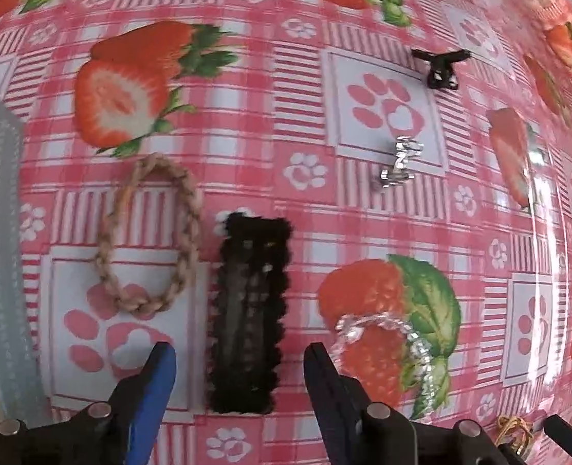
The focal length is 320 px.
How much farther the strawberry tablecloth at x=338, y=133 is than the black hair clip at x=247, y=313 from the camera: 31 mm.
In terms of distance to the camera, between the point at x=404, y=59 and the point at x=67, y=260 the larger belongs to the point at x=404, y=59.
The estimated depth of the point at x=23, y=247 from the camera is 106 mm.
